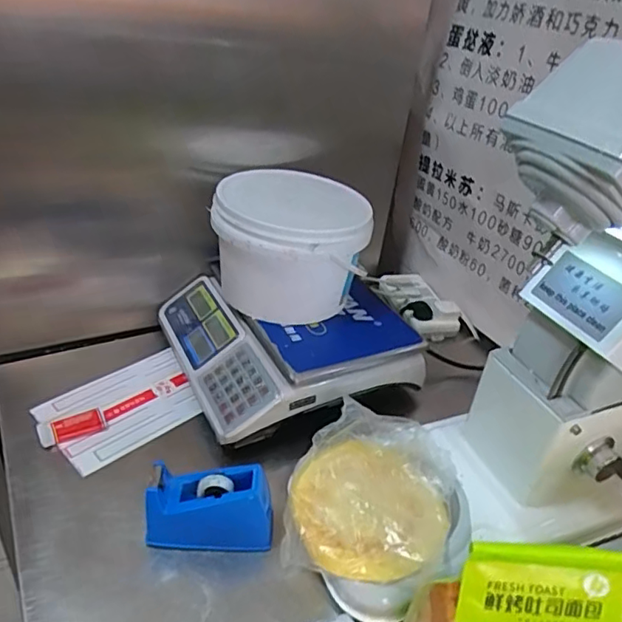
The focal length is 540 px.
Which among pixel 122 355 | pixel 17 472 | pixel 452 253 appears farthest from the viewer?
pixel 452 253

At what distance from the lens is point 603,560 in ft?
1.431

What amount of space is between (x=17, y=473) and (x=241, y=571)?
1.022ft

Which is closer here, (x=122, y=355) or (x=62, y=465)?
(x=62, y=465)

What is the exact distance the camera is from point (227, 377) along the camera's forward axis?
0.768 metres

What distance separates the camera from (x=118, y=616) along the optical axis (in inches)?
21.69

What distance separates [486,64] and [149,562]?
0.869 meters

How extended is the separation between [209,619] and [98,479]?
23.5 centimetres

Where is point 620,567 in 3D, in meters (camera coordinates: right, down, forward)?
(0.249, 0.206, 0.438)

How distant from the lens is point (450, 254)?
1.064 metres

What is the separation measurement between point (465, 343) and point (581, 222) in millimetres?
584

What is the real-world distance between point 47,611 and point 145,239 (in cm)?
78.1

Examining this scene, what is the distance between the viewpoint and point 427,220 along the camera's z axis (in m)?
1.100

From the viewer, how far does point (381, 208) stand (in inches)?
44.55

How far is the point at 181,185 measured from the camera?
0.947m

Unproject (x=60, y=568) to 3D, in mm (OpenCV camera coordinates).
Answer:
(-268, 276, 583)

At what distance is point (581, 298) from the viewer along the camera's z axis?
1.884ft

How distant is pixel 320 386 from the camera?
2.423 feet

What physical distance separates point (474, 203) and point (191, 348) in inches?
21.78

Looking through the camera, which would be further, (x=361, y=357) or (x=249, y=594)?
(x=361, y=357)

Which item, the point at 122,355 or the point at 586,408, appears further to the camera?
the point at 122,355

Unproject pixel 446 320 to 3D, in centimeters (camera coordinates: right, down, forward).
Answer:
(25.2, 1.8, 101.3)

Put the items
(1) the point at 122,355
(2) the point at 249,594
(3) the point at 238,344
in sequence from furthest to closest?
(1) the point at 122,355
(3) the point at 238,344
(2) the point at 249,594
